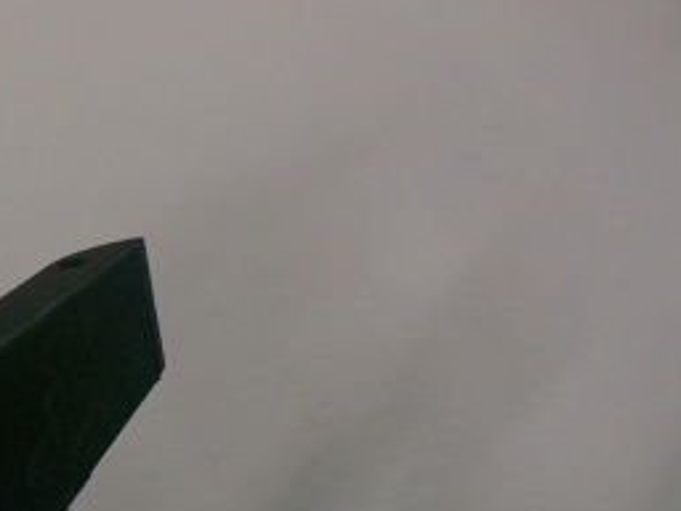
<question>Does pixel (224, 155) lie farther from the camera than pixel (171, 493)? Return a boolean.</question>
<answer>True</answer>
<question>Does pixel (607, 131) lie farther from the camera than pixel (512, 371)? Return a boolean.</question>
<answer>True</answer>
<question>Does pixel (655, 323) lie farther from the camera than pixel (123, 235)? Return a boolean.</question>
<answer>False</answer>
